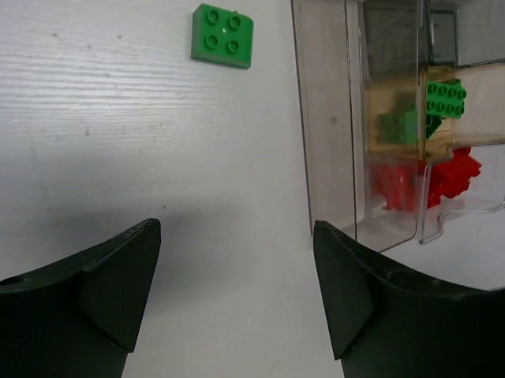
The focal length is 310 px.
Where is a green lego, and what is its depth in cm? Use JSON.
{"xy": [222, 38], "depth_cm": 21.4}
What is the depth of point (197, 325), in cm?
26.5
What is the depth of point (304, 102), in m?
0.276
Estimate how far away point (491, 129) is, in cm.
34.7
